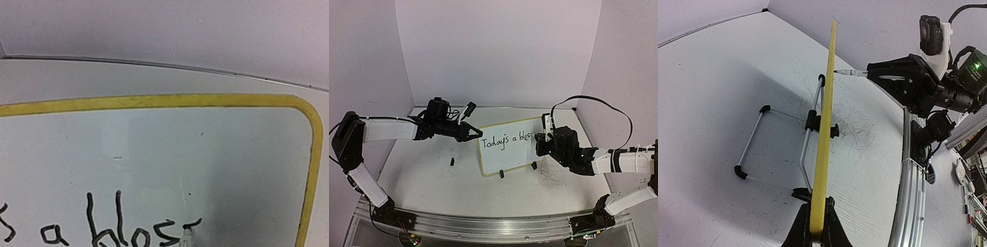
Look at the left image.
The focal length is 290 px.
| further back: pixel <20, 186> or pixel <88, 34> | Pixel <88, 34> |
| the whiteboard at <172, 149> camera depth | 13.5 cm |
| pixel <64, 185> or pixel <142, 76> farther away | Pixel <142, 76> |
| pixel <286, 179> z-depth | 13.5 cm |
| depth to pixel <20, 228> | 14.9 cm |
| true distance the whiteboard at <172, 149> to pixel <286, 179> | 6.0 cm |
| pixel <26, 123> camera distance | 13.5 cm |
